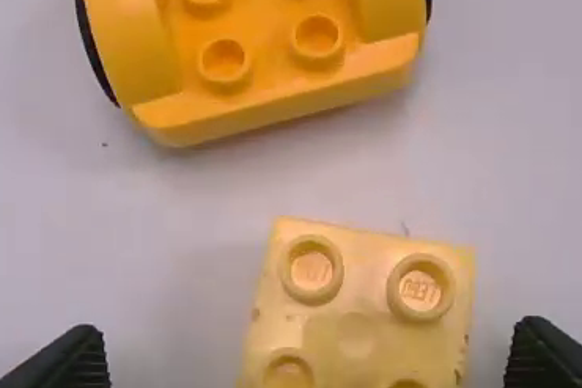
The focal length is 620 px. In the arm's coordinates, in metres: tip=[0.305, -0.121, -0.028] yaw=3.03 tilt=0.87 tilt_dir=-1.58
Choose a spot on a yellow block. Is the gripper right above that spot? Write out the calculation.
Yellow block: at (359, 340)
Where the gripper would land: (309, 355)
Gap right in the picture ≈ 0.008 m
Gap up in the picture ≈ 0.001 m
Picture right, in the arm's axes = (cos(yaw), sin(yaw)) = (cos(3.03), sin(3.03)) = (-0.994, 0.111)
Picture up, in the arm's axes = (-sin(yaw), cos(yaw)) = (-0.111, -0.994)
Move = gap right × picture right + gap up × picture up = 0.008 × (-0.994, 0.111) + 0.001 × (-0.111, -0.994) = (-0.008, 0.000) m
New position = tip + move = (0.305, -0.121) + (-0.008, 0.000) = (0.297, -0.121) m
Distance to move = √((-0.008)² + 0.000²) = 0.008 m
Lined up (within 0.02 m)? 0.008 < 0.02, so yes
